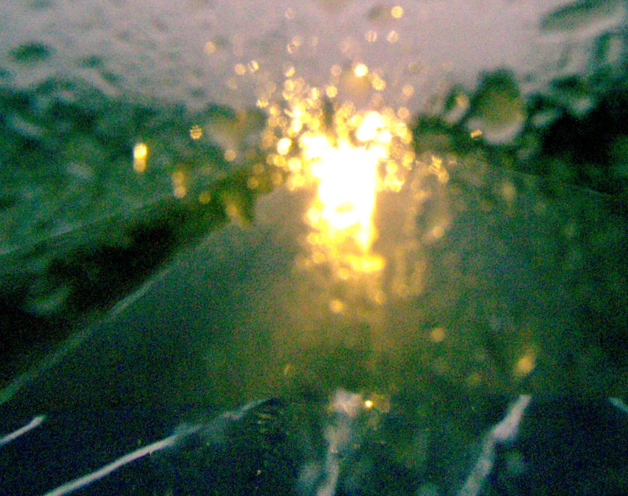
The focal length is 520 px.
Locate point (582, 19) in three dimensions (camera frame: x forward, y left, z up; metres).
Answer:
(22.66, -13.18, 10.95)

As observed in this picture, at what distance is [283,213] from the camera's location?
11024 mm

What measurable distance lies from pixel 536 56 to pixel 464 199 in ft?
32.7

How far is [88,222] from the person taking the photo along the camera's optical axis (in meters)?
28.5

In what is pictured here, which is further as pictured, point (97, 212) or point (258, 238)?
point (97, 212)

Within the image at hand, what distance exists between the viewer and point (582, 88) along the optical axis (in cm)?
2579

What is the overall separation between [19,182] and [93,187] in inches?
597

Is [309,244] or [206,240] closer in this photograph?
[309,244]

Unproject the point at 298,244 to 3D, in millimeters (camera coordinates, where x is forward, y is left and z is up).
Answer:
(7850, 178, 91)

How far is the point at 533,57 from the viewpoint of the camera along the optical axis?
2204 mm

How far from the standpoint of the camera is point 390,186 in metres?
14.8

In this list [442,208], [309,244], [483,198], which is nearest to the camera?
[309,244]

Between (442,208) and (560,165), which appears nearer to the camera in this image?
(442,208)

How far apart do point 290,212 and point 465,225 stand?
3.81 meters

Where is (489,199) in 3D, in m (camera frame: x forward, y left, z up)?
(11.90, -4.16, 1.14)

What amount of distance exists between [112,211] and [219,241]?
25476 mm

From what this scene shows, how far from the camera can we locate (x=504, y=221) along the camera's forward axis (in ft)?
29.3

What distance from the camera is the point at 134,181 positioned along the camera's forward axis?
52076 mm

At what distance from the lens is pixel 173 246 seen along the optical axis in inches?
329

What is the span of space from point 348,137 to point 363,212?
15.1m

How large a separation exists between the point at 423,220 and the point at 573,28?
1648 cm

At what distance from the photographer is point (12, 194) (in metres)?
42.6

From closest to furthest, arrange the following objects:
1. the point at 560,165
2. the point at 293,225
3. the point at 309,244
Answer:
1. the point at 309,244
2. the point at 293,225
3. the point at 560,165
